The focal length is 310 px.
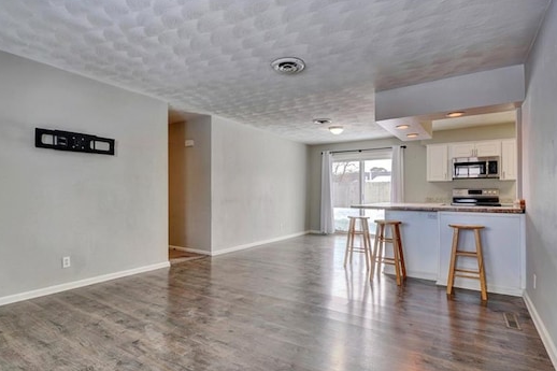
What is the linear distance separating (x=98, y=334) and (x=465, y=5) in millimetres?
3832

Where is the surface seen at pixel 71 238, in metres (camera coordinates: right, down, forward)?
(-2.49, 0.63, 3.49)

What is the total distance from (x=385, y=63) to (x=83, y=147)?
3.64m

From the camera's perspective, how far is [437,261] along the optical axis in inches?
170

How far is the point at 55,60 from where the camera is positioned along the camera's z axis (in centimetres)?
318

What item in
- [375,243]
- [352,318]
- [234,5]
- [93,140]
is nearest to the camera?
[234,5]

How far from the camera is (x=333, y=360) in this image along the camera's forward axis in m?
2.15

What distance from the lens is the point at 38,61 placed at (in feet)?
10.4

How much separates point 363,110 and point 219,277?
3.57m

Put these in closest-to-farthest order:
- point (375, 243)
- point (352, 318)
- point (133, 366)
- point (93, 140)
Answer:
point (133, 366) → point (352, 318) → point (93, 140) → point (375, 243)

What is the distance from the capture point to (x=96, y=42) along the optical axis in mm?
2834

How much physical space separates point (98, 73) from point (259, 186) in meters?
4.13

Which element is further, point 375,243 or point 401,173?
point 401,173

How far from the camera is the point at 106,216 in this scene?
3883mm

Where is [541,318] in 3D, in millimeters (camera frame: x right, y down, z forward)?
(2129, 1090, 2702)

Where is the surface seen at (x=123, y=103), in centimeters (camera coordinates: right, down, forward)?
(-216, -113, 411)

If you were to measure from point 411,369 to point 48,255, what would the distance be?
3689 mm

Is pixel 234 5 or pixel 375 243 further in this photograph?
pixel 375 243

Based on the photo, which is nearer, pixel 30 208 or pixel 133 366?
pixel 133 366

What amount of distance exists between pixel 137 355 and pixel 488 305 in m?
3.42

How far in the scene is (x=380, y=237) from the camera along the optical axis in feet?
14.7

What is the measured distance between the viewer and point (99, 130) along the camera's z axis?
3816mm

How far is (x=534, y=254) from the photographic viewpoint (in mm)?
3042
